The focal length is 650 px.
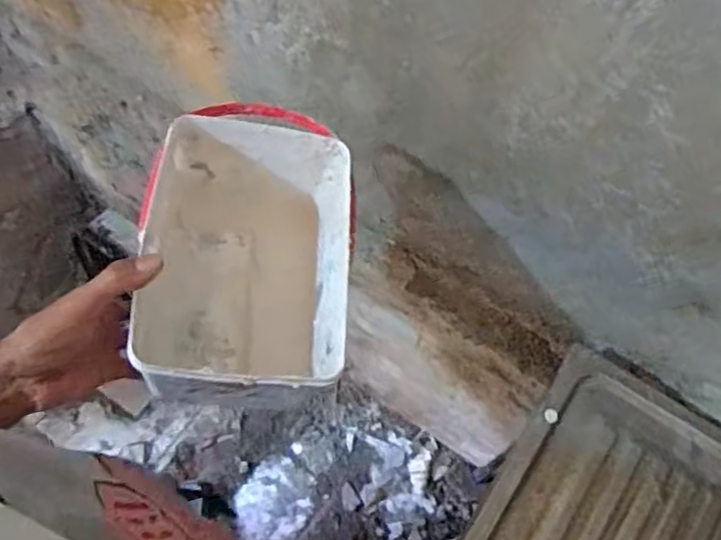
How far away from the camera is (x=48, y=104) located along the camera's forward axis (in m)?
1.232

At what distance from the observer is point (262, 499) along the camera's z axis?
1500 millimetres

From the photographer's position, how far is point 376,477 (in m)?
1.490

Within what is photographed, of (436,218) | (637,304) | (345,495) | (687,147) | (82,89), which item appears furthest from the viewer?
(345,495)

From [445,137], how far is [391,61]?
3.82 inches

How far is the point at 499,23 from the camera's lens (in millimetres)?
515

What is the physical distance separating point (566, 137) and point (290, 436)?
3.814 ft

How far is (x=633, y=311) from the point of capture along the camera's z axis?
73.2cm

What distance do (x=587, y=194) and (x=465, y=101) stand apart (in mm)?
143

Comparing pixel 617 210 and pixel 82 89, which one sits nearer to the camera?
pixel 617 210

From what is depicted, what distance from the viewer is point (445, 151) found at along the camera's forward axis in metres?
0.697

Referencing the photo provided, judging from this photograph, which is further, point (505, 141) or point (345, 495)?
point (345, 495)

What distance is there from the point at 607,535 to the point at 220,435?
3.452ft

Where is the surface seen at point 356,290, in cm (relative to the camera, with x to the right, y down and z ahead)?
(-0.6, 3.3, 103.7)

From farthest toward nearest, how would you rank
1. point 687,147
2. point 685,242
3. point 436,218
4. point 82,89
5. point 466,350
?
point 82,89
point 466,350
point 436,218
point 685,242
point 687,147

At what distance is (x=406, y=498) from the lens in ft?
4.807

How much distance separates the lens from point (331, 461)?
4.995ft

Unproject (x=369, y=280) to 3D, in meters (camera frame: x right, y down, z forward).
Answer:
(0.013, 0.016, 0.978)

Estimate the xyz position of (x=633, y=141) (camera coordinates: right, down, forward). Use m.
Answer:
(0.218, -0.103, 0.520)

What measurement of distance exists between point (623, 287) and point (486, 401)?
1.470 feet

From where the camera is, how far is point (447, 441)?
1.468m

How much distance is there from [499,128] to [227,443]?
3.847 feet

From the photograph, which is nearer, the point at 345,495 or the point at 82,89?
the point at 82,89
